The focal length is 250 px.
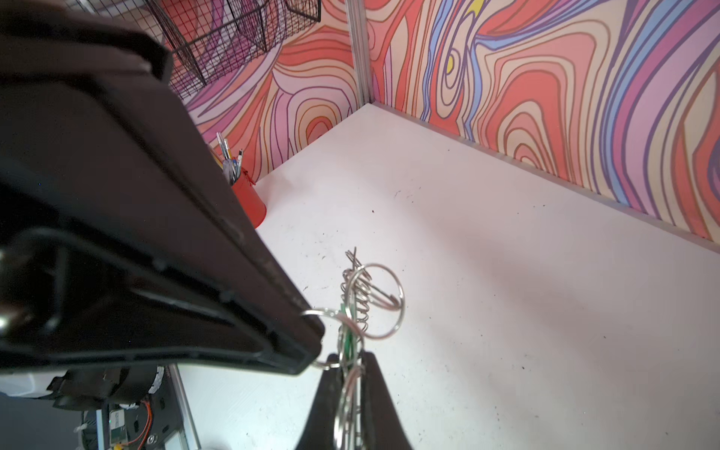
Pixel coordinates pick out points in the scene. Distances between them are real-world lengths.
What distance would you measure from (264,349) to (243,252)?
2.6 centimetres

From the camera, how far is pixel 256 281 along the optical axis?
64mm

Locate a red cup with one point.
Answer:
[249, 199]

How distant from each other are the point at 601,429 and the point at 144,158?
463 mm

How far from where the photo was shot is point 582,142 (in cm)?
44.7

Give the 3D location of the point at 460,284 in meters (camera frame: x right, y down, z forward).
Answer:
(0.185, 0.091, 0.406)

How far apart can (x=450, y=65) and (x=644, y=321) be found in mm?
527

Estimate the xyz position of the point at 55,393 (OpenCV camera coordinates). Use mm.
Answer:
(-346, 190, 299)

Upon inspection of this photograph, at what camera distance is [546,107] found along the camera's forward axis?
460 mm

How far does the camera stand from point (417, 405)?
12.89 inches

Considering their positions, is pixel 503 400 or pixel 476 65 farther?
pixel 476 65

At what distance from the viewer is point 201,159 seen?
66 millimetres

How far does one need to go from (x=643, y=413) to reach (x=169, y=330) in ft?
1.552

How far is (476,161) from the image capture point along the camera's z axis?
55.2 cm

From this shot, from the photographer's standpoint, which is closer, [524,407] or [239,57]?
[524,407]

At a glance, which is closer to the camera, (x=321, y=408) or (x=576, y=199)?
(x=321, y=408)

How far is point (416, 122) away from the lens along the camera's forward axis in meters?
0.685

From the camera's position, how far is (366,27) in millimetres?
669
